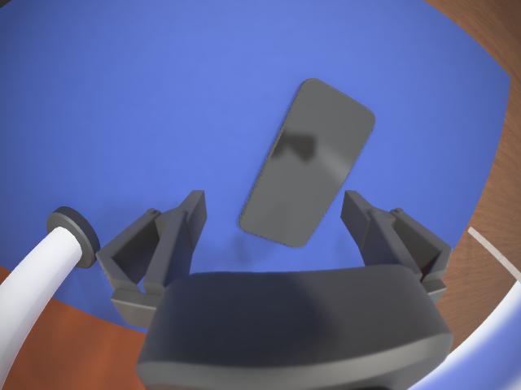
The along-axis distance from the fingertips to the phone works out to 62 mm.
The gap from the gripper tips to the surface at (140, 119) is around 144 mm.
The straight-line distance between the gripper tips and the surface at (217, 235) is 112 mm.
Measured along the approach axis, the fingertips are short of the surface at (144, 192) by 67 mm.
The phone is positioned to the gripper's right.
